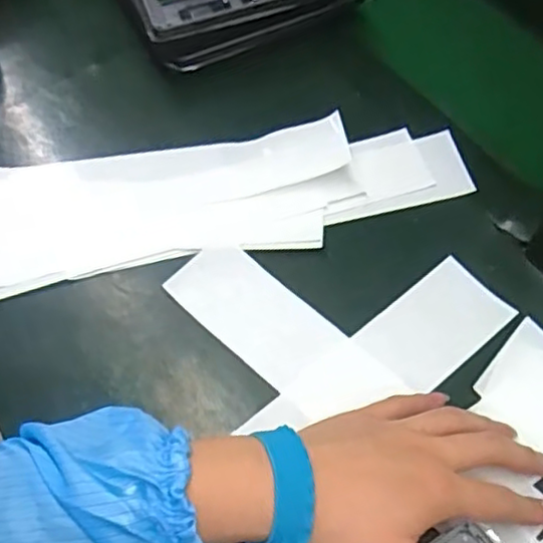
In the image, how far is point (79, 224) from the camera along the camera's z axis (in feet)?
1.582

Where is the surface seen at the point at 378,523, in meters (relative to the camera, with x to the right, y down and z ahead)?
(0.050, 0.120, 0.303)

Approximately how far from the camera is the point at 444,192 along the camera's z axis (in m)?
0.486

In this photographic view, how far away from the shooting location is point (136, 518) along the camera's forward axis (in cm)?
28.0

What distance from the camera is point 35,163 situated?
20.34 inches

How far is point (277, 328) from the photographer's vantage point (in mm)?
427

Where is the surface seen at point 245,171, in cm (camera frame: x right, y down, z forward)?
(-2.1, -7.1, 50.1)

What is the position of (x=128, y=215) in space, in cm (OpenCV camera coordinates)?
(-10.4, -3.8, 48.1)

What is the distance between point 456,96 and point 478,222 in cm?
23.5

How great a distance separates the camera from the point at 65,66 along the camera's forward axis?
0.581 m

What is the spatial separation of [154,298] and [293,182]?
0.132m

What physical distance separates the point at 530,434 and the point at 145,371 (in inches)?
9.38

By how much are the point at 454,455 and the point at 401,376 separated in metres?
0.073

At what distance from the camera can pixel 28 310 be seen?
44.5 cm

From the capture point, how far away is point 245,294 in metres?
0.443

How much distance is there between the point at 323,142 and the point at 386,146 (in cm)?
4.9

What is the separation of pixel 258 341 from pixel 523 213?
0.196 metres

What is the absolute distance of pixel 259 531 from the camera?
0.293 meters
